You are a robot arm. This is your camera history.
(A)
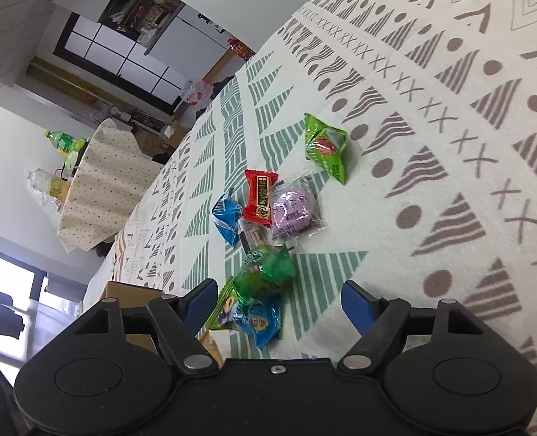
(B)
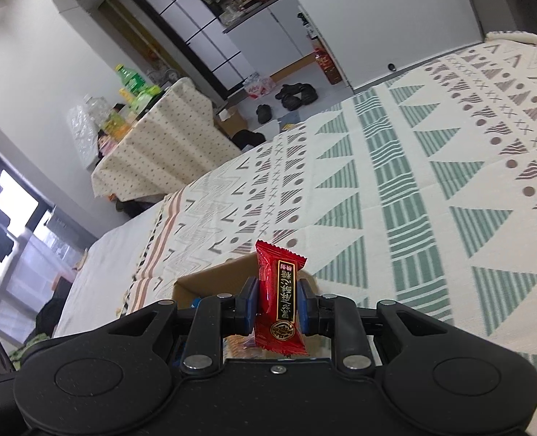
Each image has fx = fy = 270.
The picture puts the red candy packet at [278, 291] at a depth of 0.126 m.
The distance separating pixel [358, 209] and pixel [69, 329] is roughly 1.141 m.
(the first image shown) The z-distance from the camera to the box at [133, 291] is 0.272 m.
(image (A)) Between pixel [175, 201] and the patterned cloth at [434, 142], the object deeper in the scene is pixel [175, 201].
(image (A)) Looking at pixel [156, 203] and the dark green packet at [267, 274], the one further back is pixel [156, 203].
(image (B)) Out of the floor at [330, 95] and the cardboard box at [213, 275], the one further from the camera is the floor.
